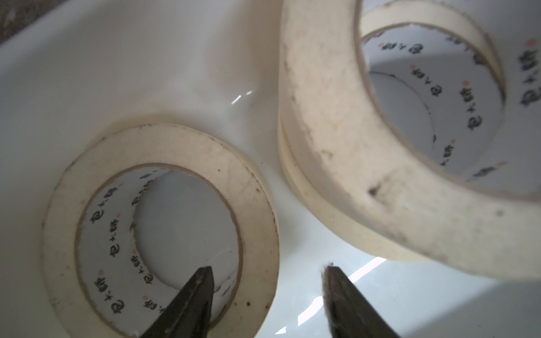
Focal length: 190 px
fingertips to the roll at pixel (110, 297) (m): 0.08
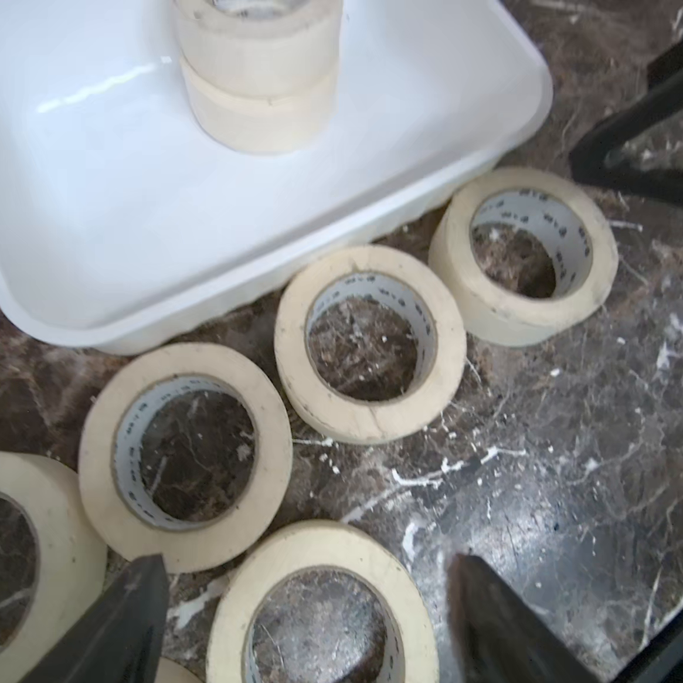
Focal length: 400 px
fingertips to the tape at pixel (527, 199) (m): 0.28
